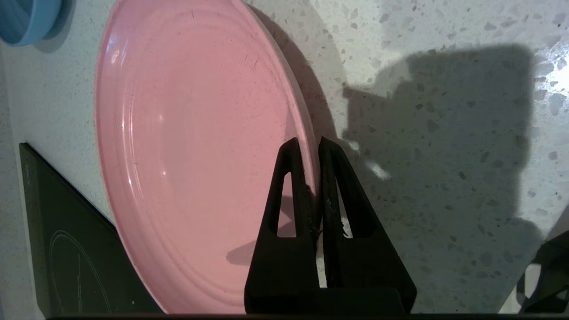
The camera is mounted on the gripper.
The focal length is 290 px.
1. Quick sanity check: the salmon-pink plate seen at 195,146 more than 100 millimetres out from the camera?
Yes.
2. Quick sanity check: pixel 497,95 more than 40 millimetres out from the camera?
Yes.
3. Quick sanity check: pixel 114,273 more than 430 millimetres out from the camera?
No.
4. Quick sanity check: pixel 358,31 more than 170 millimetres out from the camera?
No.
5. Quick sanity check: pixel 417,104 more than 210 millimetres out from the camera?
No.
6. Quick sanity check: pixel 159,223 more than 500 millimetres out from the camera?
No.
